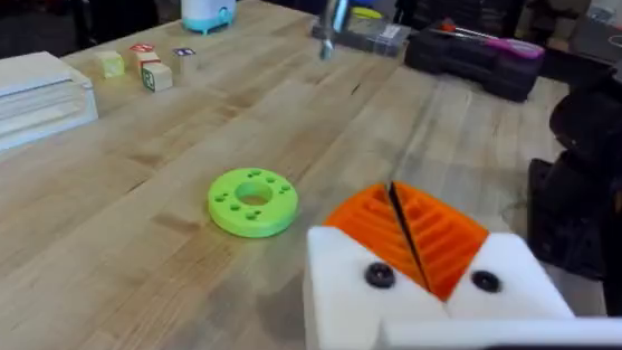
Which is farther away in this picture, point x=230, y=247 or point x=327, y=69?
I think point x=327, y=69.

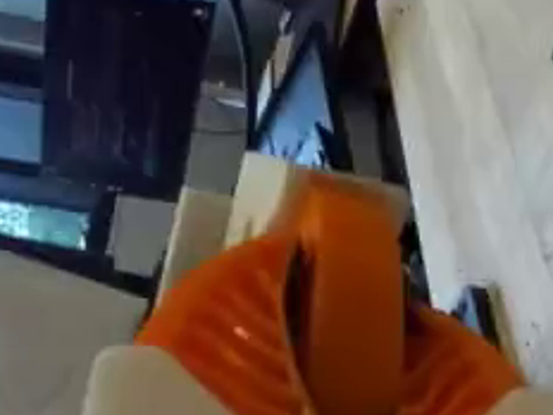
Which is farther away in this picture, point x=27, y=101 or point x=165, y=118?
I think point x=27, y=101.

